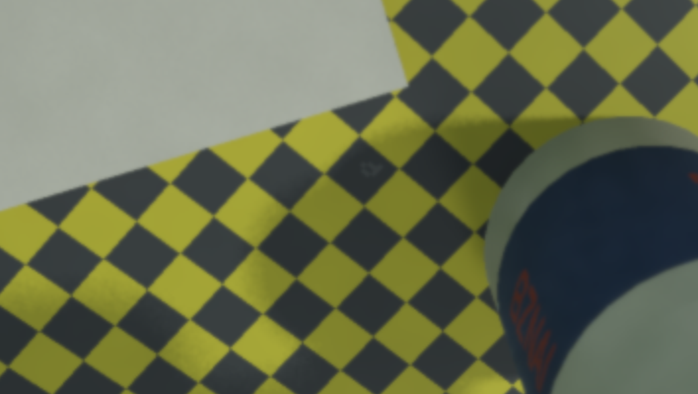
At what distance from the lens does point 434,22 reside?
18.3 centimetres

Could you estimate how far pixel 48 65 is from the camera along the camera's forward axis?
0.180 meters

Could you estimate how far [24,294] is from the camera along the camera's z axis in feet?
0.646

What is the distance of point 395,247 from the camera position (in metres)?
0.196

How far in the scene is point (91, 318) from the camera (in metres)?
0.199

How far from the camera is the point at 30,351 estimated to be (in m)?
0.201
